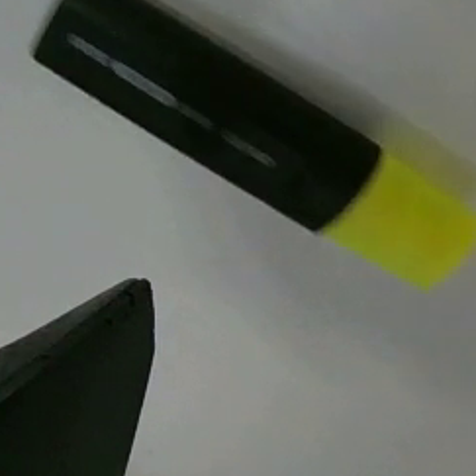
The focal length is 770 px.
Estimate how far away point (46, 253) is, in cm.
20.6
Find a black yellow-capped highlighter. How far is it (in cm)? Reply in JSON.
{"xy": [110, 42], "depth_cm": 15.0}
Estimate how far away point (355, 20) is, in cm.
15.7
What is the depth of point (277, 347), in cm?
23.0
